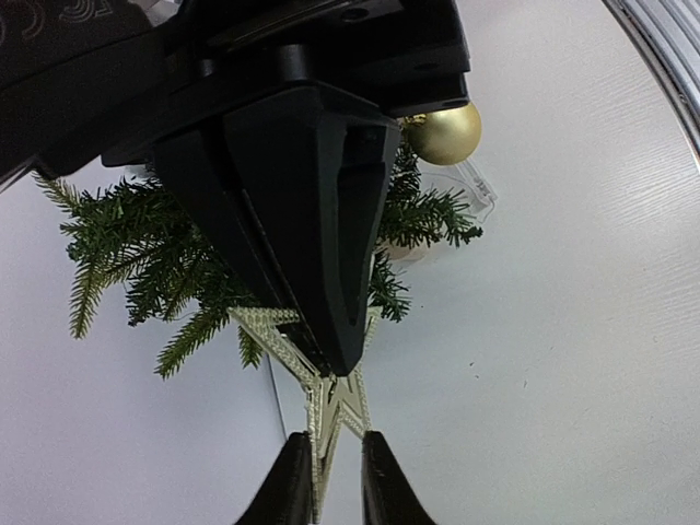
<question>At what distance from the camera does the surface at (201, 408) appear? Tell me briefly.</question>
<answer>541 millimetres, roughly.</answer>
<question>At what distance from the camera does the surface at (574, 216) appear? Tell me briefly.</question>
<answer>361 millimetres, roughly.</answer>
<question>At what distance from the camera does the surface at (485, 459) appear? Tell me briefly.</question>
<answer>402 millimetres, roughly.</answer>
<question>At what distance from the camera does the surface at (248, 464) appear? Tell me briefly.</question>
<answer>563 millimetres, roughly.</answer>
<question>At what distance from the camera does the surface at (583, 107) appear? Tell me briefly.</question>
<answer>351 millimetres, roughly.</answer>
